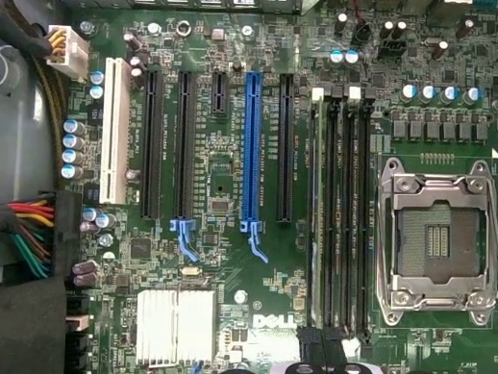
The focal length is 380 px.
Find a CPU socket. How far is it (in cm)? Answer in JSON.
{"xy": [440, 261], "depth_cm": 23.3}
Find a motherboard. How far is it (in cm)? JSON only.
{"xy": [355, 170], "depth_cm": 23.5}
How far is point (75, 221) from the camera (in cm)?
22.2
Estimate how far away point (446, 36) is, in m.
0.243
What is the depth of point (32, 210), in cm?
19.4
